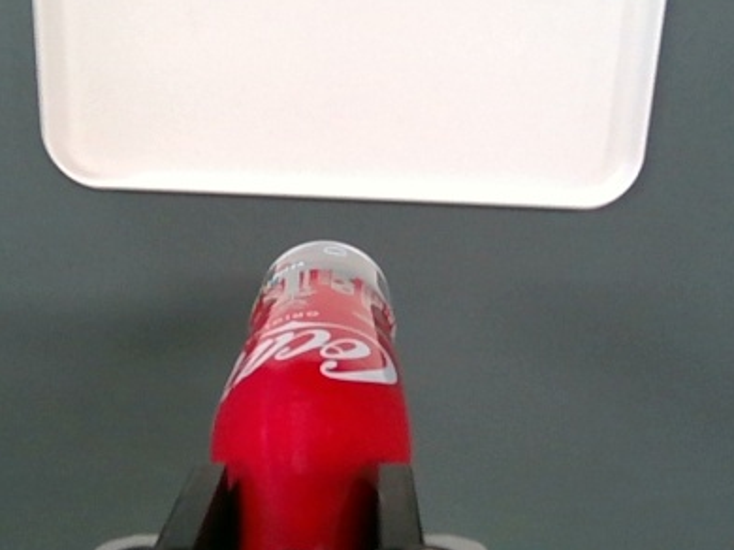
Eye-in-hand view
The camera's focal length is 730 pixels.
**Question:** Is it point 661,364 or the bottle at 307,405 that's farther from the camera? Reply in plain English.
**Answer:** The more distant is point 661,364.

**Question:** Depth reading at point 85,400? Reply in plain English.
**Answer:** Approximately 51.4 cm.

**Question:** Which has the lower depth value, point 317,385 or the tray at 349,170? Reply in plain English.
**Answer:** Closer: point 317,385

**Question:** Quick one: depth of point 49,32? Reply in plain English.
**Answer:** 44.2 cm.

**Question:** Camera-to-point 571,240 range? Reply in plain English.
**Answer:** Maybe 49.1 cm.

